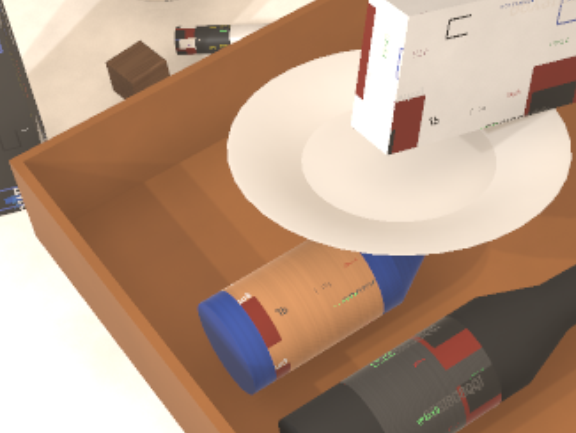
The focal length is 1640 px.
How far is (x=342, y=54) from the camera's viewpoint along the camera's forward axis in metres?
1.106

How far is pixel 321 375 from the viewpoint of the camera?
1.003 metres

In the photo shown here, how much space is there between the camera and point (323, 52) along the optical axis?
45.09 inches

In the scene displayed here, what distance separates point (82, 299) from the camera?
106.9 cm

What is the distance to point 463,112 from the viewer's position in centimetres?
100.0

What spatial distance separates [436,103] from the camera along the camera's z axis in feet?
3.222
